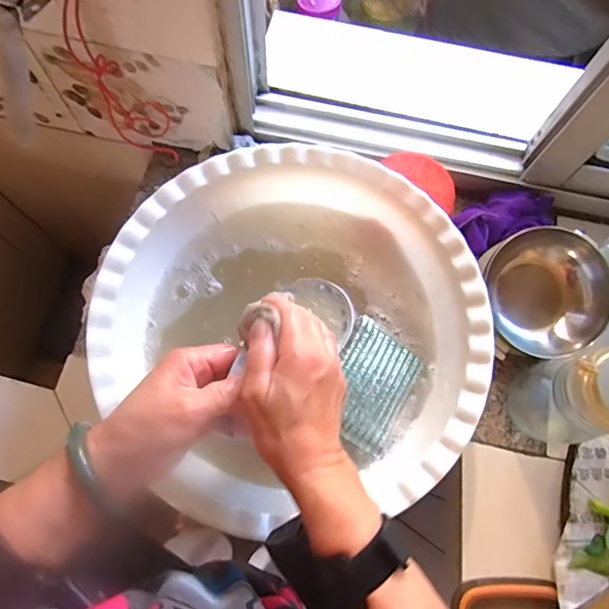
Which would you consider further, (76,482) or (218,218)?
(218,218)

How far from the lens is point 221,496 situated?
38.8cm

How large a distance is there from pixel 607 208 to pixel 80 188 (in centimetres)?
98.5

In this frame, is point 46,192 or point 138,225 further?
point 46,192

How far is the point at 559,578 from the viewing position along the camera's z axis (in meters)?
0.481

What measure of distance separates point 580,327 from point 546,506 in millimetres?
204

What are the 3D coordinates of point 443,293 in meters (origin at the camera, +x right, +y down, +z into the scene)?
(0.148, -0.012, 0.491)

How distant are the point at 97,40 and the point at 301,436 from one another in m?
0.456

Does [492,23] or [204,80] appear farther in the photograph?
[492,23]

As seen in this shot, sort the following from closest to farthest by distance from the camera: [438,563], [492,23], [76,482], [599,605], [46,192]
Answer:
[76,482] < [599,605] < [438,563] < [46,192] < [492,23]

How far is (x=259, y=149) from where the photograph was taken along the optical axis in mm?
493

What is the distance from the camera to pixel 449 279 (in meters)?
0.473

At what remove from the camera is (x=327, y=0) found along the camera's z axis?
1192 millimetres

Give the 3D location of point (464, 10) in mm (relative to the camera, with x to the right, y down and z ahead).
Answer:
(457, -842, 1317)

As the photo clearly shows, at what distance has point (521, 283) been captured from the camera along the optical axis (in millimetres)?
551

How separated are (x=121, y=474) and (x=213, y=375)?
0.090 meters

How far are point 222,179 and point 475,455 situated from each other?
0.421 m

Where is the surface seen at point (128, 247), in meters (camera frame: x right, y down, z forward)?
(-0.176, -0.057, 0.459)

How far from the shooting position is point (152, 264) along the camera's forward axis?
1.644ft

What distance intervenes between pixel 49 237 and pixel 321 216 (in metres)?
0.769

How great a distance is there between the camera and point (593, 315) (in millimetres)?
515

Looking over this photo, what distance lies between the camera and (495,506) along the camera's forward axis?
51.2cm

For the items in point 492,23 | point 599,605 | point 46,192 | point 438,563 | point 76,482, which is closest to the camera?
point 76,482
